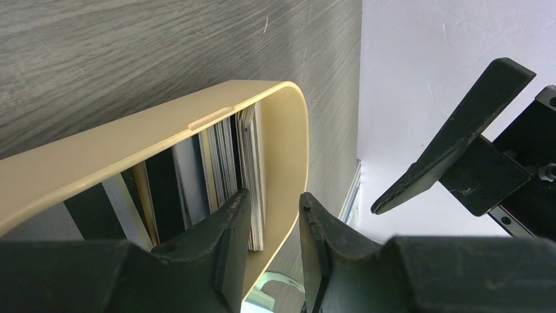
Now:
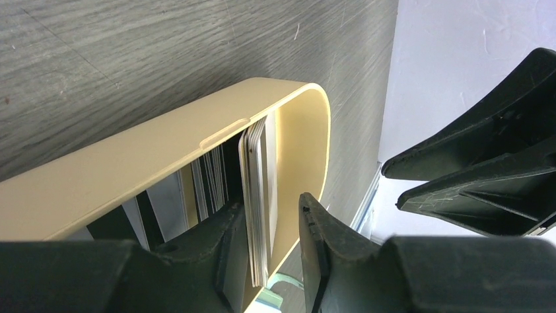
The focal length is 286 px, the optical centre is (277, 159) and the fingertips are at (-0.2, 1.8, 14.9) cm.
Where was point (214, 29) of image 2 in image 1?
[182, 17]
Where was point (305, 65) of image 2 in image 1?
[277, 59]
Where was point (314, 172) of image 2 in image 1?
[296, 167]
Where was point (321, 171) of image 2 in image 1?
[303, 166]
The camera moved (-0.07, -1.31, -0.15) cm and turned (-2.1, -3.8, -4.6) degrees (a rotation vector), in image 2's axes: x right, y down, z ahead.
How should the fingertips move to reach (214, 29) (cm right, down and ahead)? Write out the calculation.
In image 1: (182, 17)
Lens distortion: small
Without the rotation = (182, 17) rotated by (2.1, 3.8, 4.6) degrees = (213, 0)
Disparity in y = 0 - 29 = -29 px
Pixels from centre = 0 - 159 = -159 px
Depth = (focal length × move down - pixels from centre × move ahead) / disparity = (286 × (-1.31) - (-159) × (-0.15)) / (-29) = (-374.66 - 23.85) / (-29) = -398.51 / (-29) = 13.7 cm
Right of the camera = (x - centre x) × depth / focal length = (214 - 277) × 13.7 / 286 = -3.0 cm
Down from the camera = (y - centre y) × depth / focal length = (29 - 159) × 13.7 / 286 = -6.2 cm
From the fingertips = (right, down, depth) - fingertips = (-3.0, -6.2, 13.7) - (-0.2, 1.8, 14.9) = (-2.8, -8.0, -1.2) cm
Between the fingers? no
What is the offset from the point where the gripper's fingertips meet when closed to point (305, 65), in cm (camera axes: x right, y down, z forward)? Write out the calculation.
In image 1: (277, 59)
Lens distortion: small
Without the rotation = (277, 59) rotated by (2.1, 3.8, 4.6) degrees = (305, 48)
Disparity in y = 48 - 65 = -17 px
Pixels from centre = 48 - 159 = -111 px
Depth = (focal length × move down - pixels from centre × move ahead) / disparity = (286 × (-1.31) - (-111) × (-0.15)) / (-17) = (-374.66 - 16.65) / (-17) = -391.31 / (-17) = 23.0 cm
Right of the camera = (x - centre x) × depth / focal length = (305 - 277) × 23.0 / 286 = 2.3 cm
Down from the camera = (y - centre y) × depth / focal length = (65 - 159) × 23.0 / 286 = -7.6 cm
From the fingertips = (right, down, depth) - fingertips = (2.3, -7.6, 23.0) - (-0.2, 1.8, 14.9) = (2.5, -9.4, 8.1) cm
Between the fingers? no
